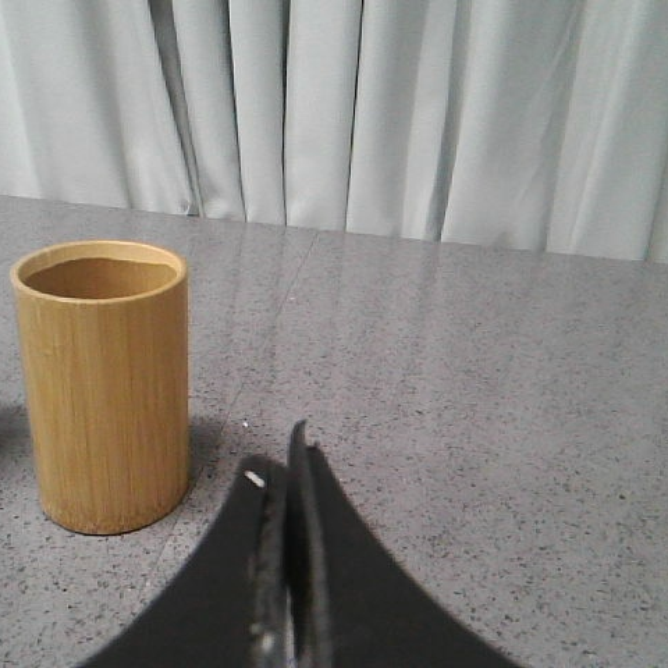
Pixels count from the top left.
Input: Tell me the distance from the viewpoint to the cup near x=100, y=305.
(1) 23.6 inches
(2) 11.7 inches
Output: (2)
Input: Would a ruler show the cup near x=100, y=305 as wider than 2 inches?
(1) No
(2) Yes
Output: (2)
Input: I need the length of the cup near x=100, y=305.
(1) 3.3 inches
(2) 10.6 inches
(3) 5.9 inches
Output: (3)
